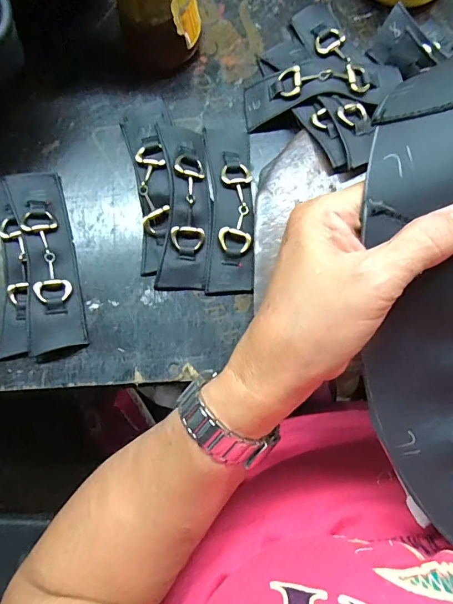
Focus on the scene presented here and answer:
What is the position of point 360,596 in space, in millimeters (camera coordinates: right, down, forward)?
(53, 117, 162)

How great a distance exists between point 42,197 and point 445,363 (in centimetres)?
29.9

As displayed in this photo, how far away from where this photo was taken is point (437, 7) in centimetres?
36.4

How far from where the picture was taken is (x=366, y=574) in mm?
171

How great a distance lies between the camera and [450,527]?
0.651 ft

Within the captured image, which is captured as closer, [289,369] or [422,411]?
[289,369]

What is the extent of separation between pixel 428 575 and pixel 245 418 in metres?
0.10

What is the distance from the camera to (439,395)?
0.20 metres

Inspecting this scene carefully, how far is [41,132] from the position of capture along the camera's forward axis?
1.096 ft

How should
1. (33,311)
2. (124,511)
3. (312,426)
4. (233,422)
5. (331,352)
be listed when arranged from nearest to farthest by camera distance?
(331,352) < (233,422) < (124,511) < (33,311) < (312,426)

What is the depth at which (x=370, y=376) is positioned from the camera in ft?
0.66

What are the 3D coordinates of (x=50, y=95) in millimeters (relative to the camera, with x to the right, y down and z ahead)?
(-147, -172, 341)

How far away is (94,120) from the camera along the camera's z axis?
339mm

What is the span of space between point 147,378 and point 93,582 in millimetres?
126

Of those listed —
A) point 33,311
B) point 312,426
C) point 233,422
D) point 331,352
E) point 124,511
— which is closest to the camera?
point 331,352

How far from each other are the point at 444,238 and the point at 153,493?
0.611ft

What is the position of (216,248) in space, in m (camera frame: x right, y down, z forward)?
(-0.008, -0.041, 0.311)

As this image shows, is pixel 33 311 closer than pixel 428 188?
No

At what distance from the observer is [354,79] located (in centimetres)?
32.0

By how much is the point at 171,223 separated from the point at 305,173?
4.30 inches

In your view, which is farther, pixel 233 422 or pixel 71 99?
pixel 71 99

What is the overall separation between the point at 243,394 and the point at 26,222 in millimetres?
223

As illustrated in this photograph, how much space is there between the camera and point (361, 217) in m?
0.19
